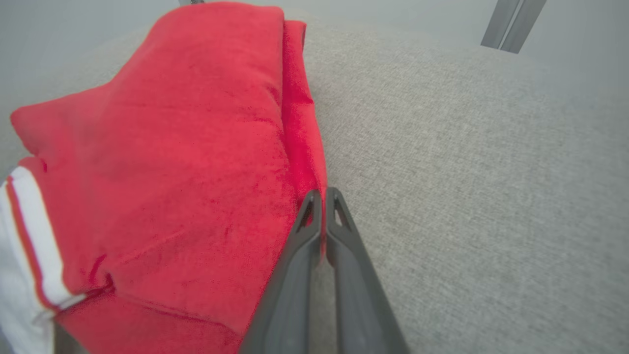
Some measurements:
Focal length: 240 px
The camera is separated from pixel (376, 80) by twenty centimetres.
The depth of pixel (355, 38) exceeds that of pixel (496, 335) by eighteen centimetres.
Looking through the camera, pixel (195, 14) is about thirteen centimetres away.
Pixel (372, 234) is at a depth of twelve centimetres.
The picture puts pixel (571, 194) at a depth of thirteen centimetres.
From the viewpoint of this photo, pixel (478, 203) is thirteen centimetres away.
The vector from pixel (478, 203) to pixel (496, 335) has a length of six centimetres.
